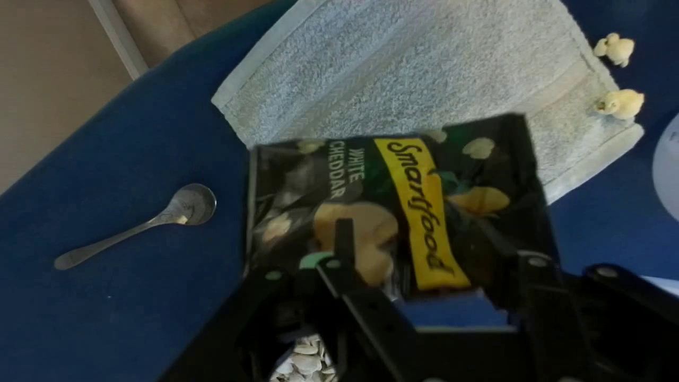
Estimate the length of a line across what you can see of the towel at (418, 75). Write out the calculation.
Actual size ≈ 25.1 cm
Edges: (255, 46), (593, 108)
Size in the image = √((593 − 255)² + (108 − 46)²) = 344 px
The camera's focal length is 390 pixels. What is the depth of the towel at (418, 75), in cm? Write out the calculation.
Depth = focal length × actual size ÷ size in the image = 390 × 25.1 ÷ 344 = 28.5 cm
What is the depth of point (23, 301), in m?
0.377
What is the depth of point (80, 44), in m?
0.965
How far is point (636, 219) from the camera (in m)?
0.293
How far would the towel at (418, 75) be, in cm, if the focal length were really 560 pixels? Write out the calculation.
Depth = focal length × actual size ÷ size in the image = 560 × 25.1 ÷ 344 = 40.9 cm
